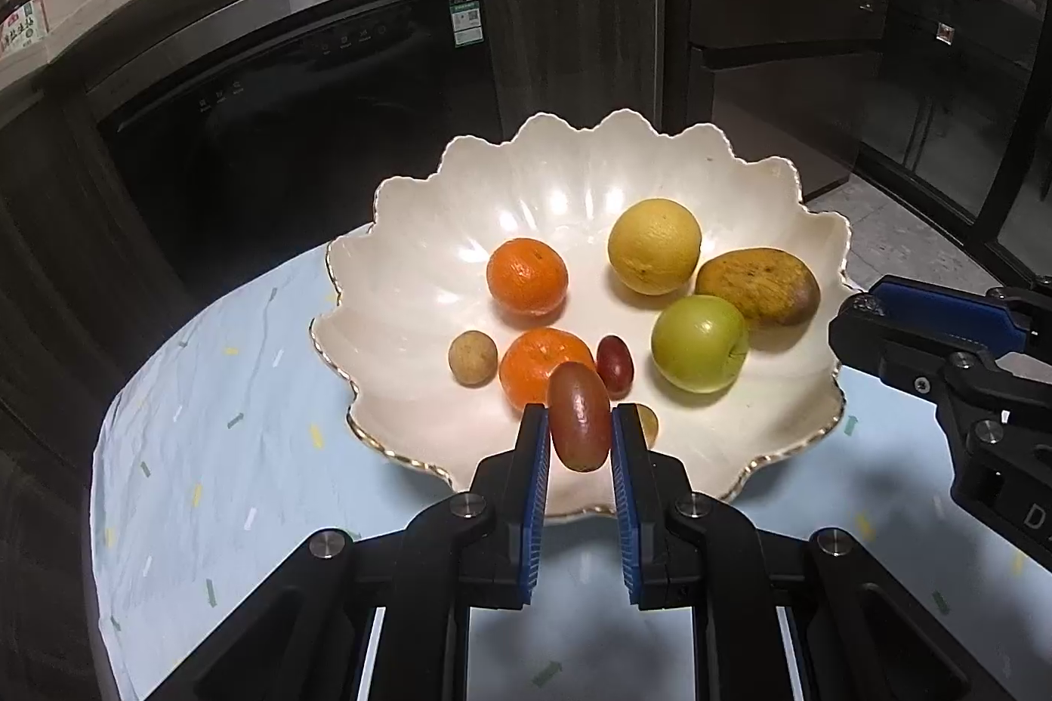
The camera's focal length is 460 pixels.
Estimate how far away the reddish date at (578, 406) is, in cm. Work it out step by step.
Actual span ≈ 3.0 cm
Opposite edges: (576, 362), (583, 473)
Span in the image = sqrt((583 - 576)^2 + (473 - 362)^2) = 111 px
Distance = focal length * actual span / span in the image = 460 * 3.0 / 111 = 12.4 cm
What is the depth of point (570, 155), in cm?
33.1
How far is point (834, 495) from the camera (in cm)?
19.0
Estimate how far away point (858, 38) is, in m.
0.876
